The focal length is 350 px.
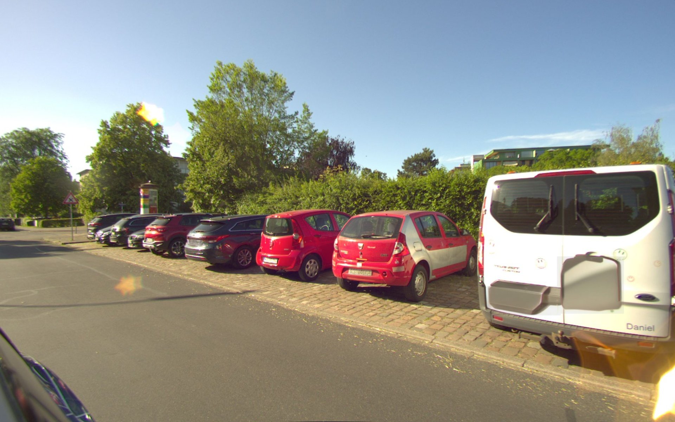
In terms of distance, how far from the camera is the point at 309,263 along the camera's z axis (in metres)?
7.81

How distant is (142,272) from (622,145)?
2416 inches

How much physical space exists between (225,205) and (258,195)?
450 cm

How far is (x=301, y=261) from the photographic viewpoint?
7.59m

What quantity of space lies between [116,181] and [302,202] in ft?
140

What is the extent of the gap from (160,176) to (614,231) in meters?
54.8

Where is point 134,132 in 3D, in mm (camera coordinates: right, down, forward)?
(-29445, -11114, 52115)

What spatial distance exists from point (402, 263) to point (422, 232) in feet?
2.96

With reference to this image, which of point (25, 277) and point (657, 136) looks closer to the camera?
point (25, 277)

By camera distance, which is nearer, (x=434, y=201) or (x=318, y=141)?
(x=434, y=201)

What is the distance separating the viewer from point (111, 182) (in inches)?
1912

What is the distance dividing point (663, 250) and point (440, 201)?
916 cm

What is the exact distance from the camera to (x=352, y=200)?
1430 cm

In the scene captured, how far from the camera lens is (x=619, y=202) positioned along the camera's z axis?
3.27 metres

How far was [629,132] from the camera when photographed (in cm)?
5102

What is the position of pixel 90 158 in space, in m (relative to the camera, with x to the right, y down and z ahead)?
(-33.98, -7.05, 49.40)

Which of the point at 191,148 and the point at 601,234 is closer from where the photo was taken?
the point at 601,234

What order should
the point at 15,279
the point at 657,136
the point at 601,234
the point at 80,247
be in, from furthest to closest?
the point at 657,136
the point at 80,247
the point at 15,279
the point at 601,234

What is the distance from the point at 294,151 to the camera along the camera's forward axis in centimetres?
2115

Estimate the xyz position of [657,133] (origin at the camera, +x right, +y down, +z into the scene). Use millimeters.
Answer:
(46321, -10518, 50020)

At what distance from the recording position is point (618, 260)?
123 inches

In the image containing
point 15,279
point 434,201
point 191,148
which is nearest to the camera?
point 15,279

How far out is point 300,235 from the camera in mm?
7704
